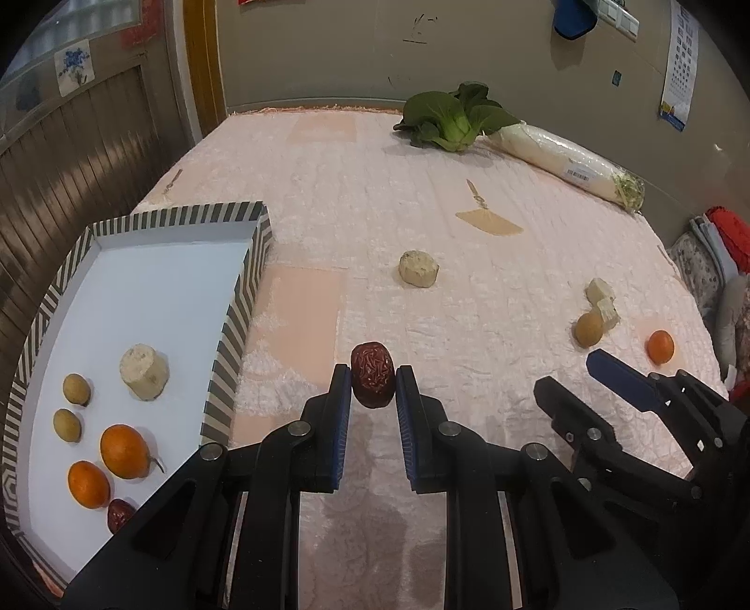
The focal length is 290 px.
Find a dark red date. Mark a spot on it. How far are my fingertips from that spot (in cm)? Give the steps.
Where the fingertips would meet: at (370, 382), depth ≈ 13.1 cm
Dark red date: at (373, 376), depth ≈ 11.3 cm
Ahead = object depth - fingertip depth = 11.3 - 13.1 = -1.8 cm
Right of the fingertips ≈ 0.1 cm
Down from the fingertips ≈ -0.7 cm
Straight-line distance = sqrt(ahead^2 + right^2 + down^2) = sqrt((-1.8)^2 + 0.1^2 + (-0.7)^2) = 1.9 cm
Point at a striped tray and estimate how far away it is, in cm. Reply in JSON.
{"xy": [152, 225], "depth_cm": 20.3}
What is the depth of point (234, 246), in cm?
22.1
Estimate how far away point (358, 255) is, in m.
0.226
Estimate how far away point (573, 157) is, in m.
0.325
